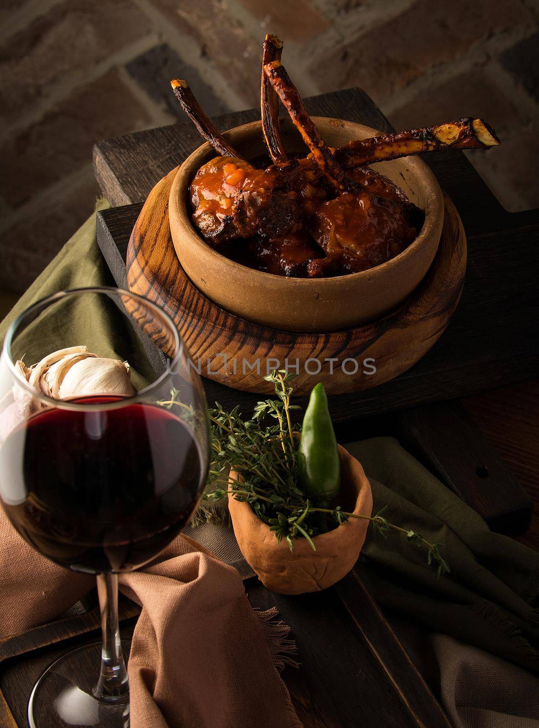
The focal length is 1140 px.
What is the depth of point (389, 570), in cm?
69.3
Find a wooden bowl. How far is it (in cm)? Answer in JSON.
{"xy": [304, 291], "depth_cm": 69.4}
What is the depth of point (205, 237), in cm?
73.1
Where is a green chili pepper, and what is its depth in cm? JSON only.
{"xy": [319, 452], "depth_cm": 60.7}
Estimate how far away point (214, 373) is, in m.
0.745
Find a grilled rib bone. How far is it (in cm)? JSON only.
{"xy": [417, 142], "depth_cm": 74.6}
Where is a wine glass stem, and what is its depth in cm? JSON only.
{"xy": [111, 644], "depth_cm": 56.7}
